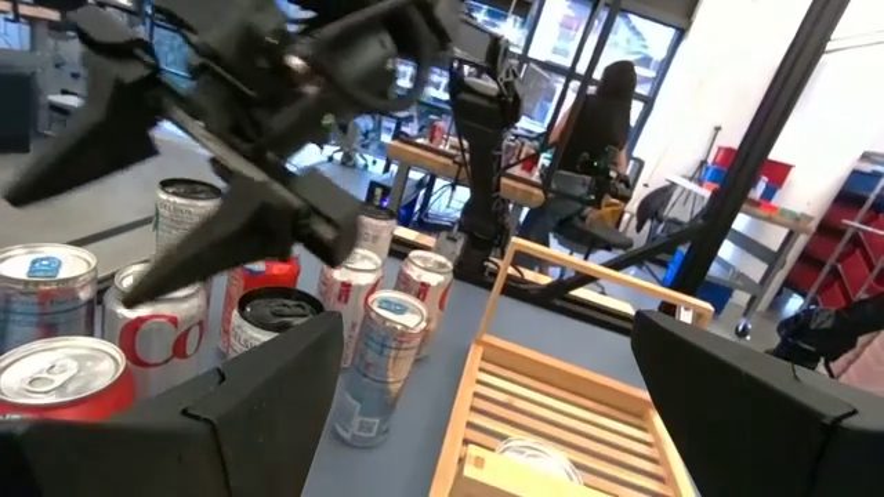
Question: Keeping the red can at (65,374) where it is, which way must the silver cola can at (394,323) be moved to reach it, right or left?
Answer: left

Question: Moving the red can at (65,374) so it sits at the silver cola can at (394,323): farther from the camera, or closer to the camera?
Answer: farther

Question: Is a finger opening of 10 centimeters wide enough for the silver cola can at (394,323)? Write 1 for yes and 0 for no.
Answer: 1

